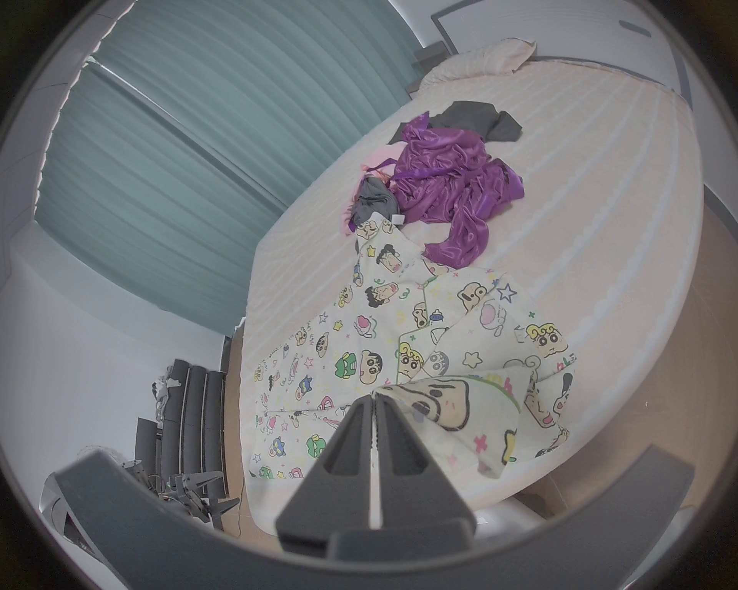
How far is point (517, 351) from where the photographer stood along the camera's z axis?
7.46 inches

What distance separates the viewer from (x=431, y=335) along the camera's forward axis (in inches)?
10.30

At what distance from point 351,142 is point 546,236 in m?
1.579

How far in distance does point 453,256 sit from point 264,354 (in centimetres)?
55.2

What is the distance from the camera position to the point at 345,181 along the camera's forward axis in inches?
29.94

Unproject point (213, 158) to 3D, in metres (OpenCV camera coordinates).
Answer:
(-1.096, -0.965, 1.003)

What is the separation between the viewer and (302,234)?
2.508 ft

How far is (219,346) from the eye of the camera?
1884 mm

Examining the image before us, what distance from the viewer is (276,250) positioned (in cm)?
89.4

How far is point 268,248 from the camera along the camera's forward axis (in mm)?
1008

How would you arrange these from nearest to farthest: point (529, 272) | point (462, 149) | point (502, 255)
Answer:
point (529, 272), point (502, 255), point (462, 149)

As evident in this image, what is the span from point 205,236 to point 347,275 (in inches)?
64.80

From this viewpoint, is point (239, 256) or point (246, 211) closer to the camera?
point (246, 211)

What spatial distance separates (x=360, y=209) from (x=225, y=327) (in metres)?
2.304

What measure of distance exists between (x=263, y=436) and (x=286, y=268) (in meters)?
0.547

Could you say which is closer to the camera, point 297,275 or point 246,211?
point 297,275

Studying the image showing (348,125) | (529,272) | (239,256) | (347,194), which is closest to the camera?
(529,272)

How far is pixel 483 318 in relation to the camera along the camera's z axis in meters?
0.236

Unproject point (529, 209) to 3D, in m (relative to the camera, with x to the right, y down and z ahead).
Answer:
(0.258, -0.136, 0.250)

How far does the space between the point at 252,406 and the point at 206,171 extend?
1578mm

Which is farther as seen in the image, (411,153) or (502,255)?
(411,153)

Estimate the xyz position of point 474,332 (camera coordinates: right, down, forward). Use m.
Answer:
(0.137, 0.049, 0.235)

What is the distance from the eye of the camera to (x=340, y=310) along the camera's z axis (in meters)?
0.400
